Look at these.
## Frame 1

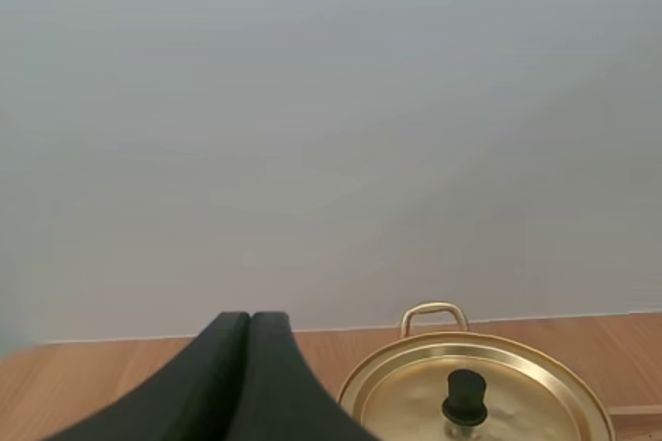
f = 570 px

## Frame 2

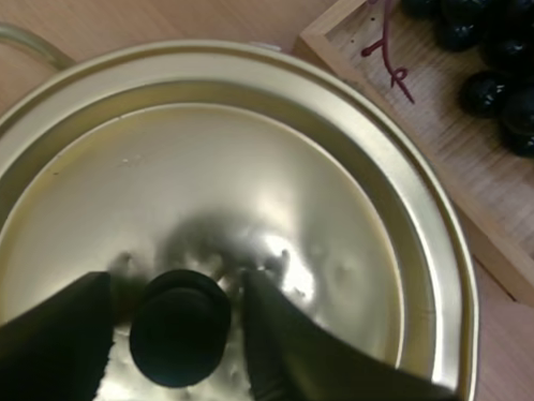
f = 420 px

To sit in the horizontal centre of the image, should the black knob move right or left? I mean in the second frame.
Right

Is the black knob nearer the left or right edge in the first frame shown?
Right

